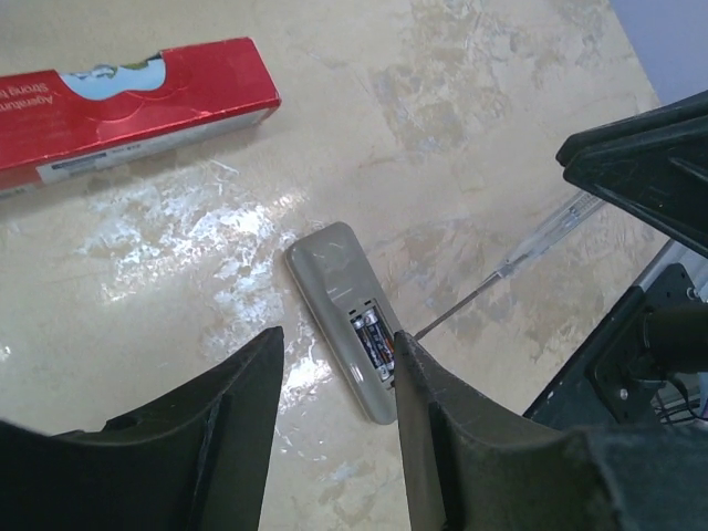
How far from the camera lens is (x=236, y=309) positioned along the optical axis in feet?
0.857

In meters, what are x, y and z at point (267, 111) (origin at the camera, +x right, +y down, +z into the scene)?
(-0.055, -0.093, 0.253)

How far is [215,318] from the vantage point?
10.03 inches

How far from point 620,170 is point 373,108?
206mm

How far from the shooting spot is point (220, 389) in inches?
3.58

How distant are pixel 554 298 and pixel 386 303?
18.6 cm

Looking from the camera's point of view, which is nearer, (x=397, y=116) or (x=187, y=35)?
(x=187, y=35)

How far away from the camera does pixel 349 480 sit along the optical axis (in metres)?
0.275

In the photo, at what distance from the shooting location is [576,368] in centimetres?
37.9

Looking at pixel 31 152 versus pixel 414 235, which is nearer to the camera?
pixel 31 152

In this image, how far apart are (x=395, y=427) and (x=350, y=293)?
10.1cm

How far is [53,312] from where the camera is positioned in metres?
0.220

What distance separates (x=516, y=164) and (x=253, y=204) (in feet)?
0.810

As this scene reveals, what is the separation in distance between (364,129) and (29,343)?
24.7 cm

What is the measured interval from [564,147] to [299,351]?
0.187m

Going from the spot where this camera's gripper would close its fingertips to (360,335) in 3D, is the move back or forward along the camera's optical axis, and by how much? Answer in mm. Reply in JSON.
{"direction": "forward", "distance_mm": 125}

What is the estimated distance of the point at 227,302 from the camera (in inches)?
10.22

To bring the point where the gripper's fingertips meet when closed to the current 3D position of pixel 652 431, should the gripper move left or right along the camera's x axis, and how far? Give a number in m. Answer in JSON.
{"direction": "right", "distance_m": 0.031}

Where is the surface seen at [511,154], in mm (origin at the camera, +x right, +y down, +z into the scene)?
(138, -105, 393)

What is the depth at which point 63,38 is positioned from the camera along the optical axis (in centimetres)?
24.3

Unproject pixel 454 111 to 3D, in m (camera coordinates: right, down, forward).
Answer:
(0.080, -0.136, 0.369)

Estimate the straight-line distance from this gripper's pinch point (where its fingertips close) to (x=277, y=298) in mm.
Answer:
133

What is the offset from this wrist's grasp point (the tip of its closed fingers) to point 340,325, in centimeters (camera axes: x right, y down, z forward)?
(-0.5, 1.1, 12.1)

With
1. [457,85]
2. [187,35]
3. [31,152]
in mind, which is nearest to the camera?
[31,152]

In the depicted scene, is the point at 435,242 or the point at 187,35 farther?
the point at 435,242

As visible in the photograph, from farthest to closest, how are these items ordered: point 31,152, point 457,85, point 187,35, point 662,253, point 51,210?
point 662,253
point 457,85
point 187,35
point 51,210
point 31,152

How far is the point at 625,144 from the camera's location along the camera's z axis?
16.5cm
